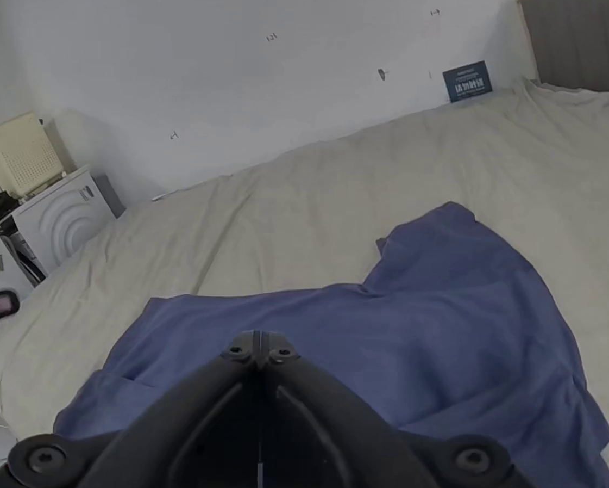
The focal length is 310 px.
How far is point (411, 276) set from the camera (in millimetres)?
401

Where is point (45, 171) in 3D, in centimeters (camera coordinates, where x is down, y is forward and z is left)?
(-37.5, 132.7, 150.1)

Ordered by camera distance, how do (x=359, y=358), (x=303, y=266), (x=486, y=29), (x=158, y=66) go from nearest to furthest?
(x=359, y=358) → (x=303, y=266) → (x=486, y=29) → (x=158, y=66)

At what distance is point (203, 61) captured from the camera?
108.1 cm

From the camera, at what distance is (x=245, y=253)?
625mm

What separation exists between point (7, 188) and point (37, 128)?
412 mm

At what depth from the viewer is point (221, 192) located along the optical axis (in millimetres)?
1059

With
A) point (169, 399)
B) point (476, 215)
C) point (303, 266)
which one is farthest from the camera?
point (303, 266)

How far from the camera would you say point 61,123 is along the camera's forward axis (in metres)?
1.41

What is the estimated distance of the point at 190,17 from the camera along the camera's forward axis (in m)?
0.97

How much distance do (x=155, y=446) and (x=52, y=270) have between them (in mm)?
1608

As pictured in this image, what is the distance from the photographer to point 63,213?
48.64 inches

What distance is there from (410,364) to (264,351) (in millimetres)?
251

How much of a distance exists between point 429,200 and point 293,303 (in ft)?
0.99

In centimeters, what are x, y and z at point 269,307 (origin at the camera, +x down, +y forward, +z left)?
(9.7, 46.3, 5.2)

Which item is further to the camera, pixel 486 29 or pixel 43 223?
pixel 43 223

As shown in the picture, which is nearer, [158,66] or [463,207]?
[463,207]

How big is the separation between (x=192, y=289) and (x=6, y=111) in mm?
2437

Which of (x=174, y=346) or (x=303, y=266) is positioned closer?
(x=174, y=346)

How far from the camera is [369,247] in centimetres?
49.9

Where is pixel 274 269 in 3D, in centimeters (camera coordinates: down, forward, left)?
(4.5, 54.3, 5.2)

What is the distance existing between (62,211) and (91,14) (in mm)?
1044

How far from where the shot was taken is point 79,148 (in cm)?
149.5
